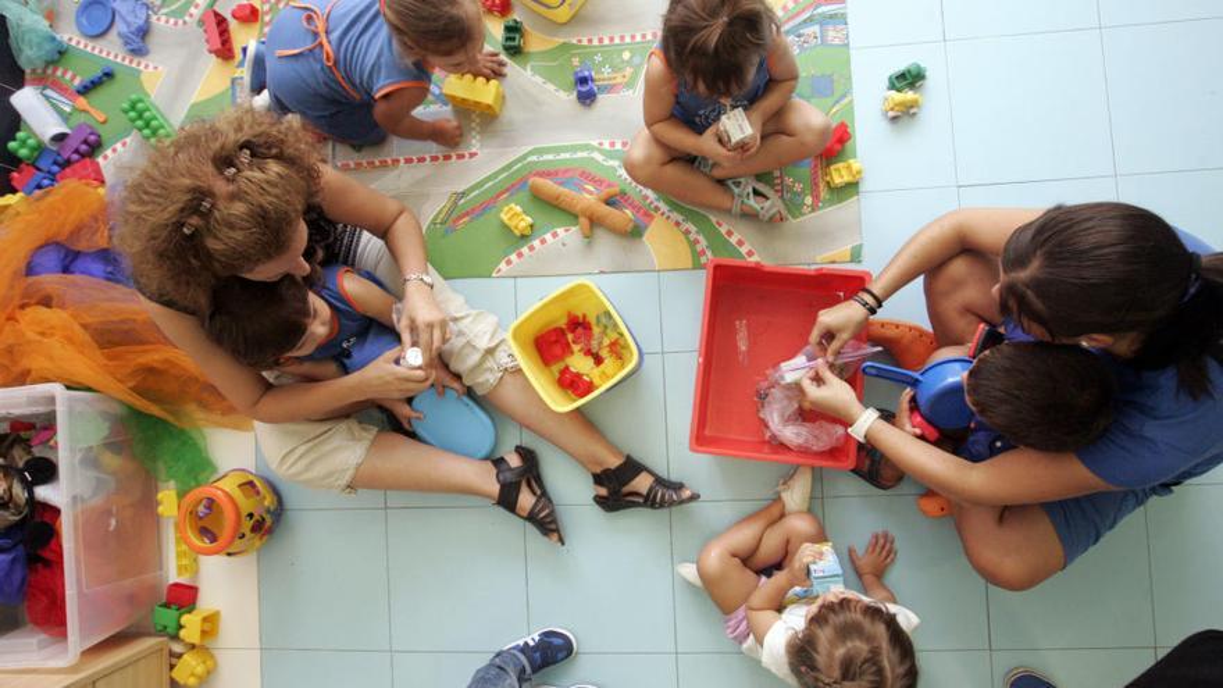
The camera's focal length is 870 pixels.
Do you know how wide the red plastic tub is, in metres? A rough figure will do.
0.4 m.
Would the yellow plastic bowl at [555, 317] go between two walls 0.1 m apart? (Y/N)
N.
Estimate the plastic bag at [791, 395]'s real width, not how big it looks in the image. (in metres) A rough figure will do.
0.2 m.
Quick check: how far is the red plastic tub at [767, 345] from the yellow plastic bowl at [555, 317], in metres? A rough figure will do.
0.5 m.
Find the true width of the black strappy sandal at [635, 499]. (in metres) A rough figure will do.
0.1 m.
